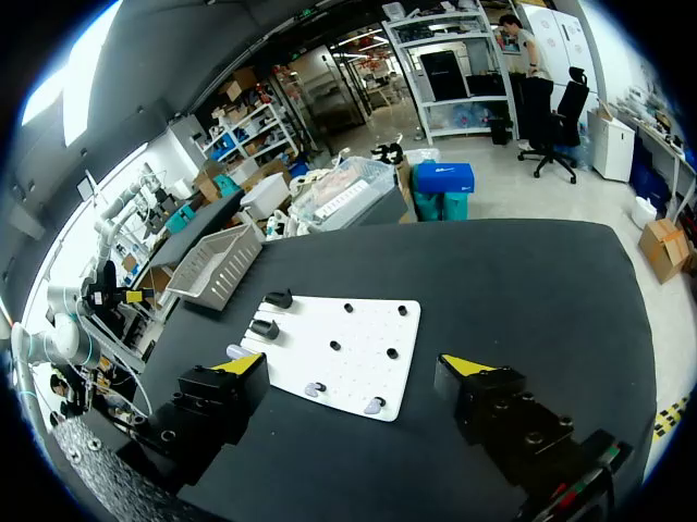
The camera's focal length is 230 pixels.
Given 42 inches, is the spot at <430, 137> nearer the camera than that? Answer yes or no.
no
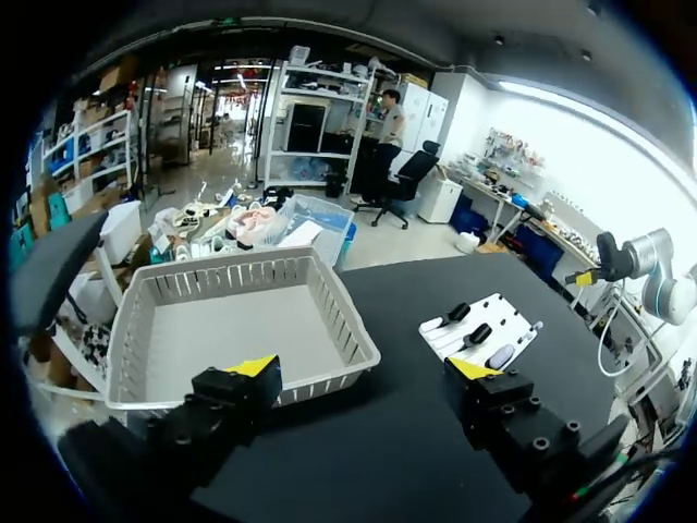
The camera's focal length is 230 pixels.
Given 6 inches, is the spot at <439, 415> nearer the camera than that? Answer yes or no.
no
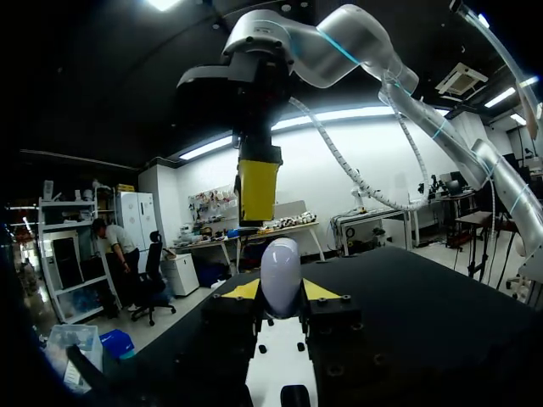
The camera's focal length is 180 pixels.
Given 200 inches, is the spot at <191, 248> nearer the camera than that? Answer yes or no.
yes
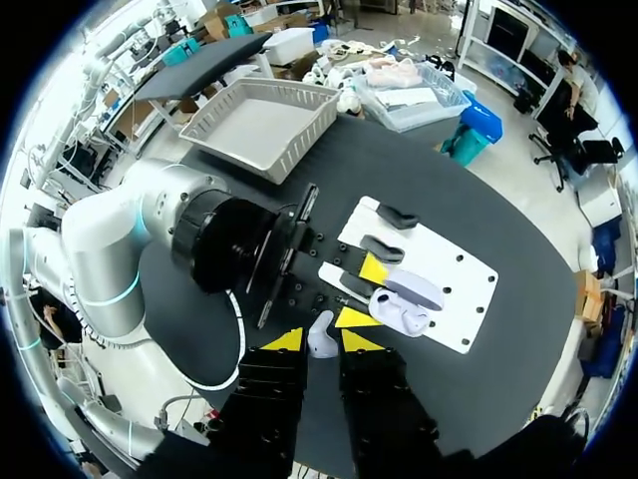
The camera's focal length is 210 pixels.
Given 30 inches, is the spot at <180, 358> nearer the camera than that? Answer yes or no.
yes
